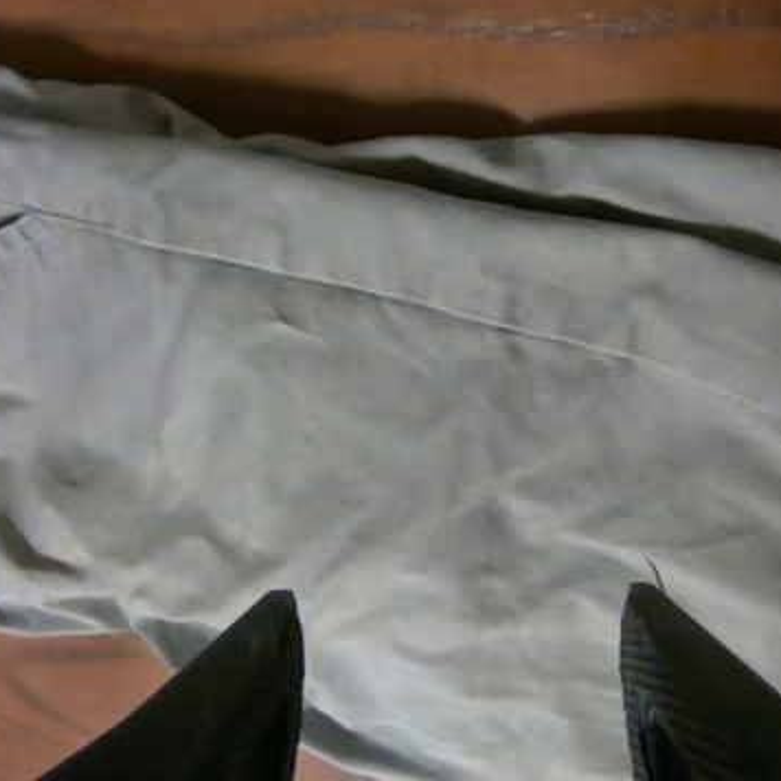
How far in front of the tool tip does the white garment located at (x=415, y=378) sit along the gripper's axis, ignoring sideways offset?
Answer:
approximately 4.4 in
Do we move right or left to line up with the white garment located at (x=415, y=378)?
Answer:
left
